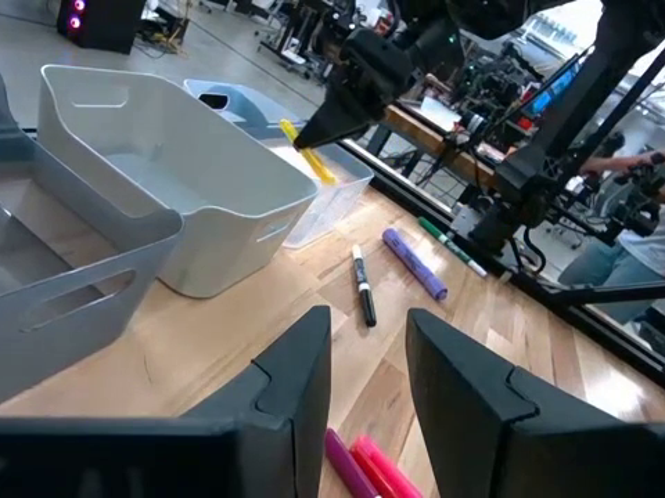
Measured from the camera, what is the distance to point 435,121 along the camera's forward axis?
2128mm

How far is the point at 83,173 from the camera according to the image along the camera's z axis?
303 millimetres

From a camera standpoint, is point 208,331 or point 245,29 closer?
point 208,331

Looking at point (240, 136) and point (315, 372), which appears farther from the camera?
point (240, 136)

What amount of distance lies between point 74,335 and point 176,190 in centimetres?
24.2

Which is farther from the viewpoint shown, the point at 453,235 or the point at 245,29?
the point at 245,29

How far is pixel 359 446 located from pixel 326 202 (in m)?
0.238

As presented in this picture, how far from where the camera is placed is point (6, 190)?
0.321 meters

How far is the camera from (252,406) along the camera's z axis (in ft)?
0.197

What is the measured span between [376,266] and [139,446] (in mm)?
502

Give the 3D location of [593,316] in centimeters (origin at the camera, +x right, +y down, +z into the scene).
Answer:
(44.7, 11.5, 75.9)

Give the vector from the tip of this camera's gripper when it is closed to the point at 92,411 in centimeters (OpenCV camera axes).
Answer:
(-13.4, 6.3, 11.8)

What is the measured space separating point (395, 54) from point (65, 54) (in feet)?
12.358

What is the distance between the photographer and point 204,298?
336 mm

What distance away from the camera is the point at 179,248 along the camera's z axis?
29.9 cm

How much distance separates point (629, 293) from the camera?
2.253ft

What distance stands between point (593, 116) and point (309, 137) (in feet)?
1.375

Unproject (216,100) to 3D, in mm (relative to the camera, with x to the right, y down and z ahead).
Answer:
(-140, -180, 545)

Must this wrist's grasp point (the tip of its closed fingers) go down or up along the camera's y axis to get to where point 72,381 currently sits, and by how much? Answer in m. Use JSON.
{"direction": "down", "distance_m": 0.050}

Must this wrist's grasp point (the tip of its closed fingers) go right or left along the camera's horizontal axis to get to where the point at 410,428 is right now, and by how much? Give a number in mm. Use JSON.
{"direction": "right", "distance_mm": 48}

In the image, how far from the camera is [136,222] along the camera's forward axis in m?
0.271

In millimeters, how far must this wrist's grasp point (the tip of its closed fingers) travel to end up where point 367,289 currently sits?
346

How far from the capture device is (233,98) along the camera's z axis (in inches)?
23.18

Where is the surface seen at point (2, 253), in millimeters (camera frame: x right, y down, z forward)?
(-204, 3, 276)

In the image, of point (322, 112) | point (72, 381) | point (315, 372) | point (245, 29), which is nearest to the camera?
point (315, 372)

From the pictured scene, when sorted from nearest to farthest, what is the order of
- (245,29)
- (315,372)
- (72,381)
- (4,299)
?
(315,372)
(4,299)
(72,381)
(245,29)

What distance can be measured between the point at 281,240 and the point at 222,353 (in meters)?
0.113
